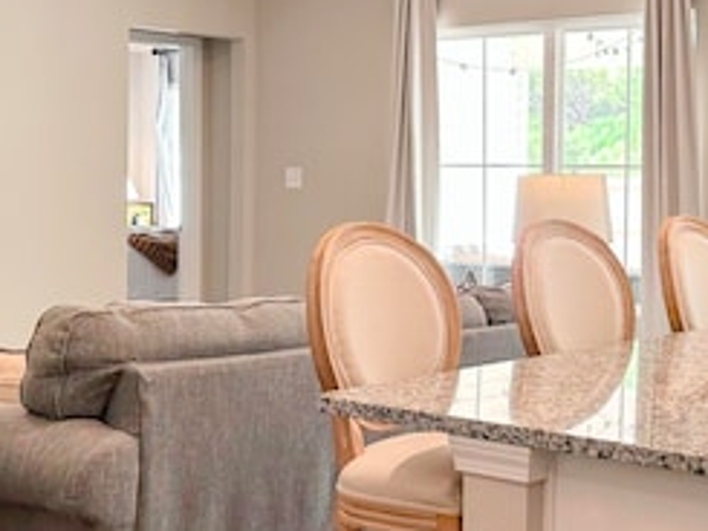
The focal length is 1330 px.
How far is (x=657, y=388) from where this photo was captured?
7.09 feet

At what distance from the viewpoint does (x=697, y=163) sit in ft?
19.7

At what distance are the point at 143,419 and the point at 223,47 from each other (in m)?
5.60

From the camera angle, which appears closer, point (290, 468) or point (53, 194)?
point (290, 468)

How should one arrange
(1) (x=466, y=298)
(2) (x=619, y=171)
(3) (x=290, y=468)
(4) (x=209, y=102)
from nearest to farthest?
1. (3) (x=290, y=468)
2. (1) (x=466, y=298)
3. (2) (x=619, y=171)
4. (4) (x=209, y=102)

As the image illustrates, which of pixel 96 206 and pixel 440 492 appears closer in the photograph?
pixel 440 492

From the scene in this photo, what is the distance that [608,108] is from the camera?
21.5 feet

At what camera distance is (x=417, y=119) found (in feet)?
23.4

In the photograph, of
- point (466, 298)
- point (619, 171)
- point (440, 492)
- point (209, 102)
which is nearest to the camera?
point (440, 492)

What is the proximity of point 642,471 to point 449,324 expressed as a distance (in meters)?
0.93

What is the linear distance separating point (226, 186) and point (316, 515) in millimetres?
5212

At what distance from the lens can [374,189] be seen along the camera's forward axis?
7.49 m

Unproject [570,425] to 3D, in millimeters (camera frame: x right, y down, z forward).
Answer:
(302, 224, 1833)

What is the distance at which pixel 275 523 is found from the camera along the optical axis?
3.09m

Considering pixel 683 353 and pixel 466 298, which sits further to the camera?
pixel 466 298

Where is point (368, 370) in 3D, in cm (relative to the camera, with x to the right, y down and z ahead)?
(3, 19, 244)

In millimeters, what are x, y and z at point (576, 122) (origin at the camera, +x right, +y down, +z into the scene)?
(1123, -725, 6679)

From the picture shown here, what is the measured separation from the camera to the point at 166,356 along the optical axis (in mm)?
2933

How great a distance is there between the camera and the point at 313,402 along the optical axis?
314 centimetres

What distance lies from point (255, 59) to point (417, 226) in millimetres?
1687

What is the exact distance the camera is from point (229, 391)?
2.99m

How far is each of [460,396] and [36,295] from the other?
17.6 ft

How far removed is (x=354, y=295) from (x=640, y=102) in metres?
4.26
